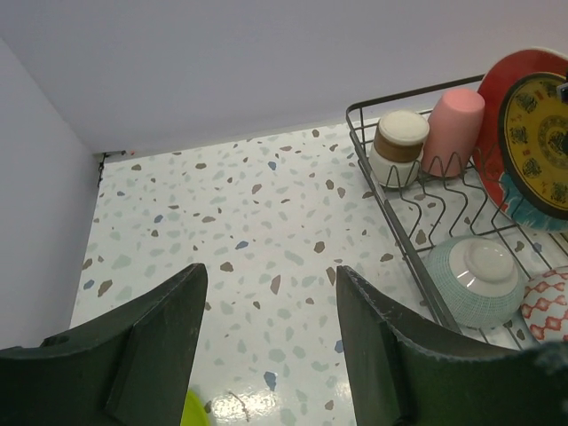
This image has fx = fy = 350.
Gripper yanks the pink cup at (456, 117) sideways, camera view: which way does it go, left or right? Left
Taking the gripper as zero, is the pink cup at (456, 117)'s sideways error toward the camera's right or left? Right
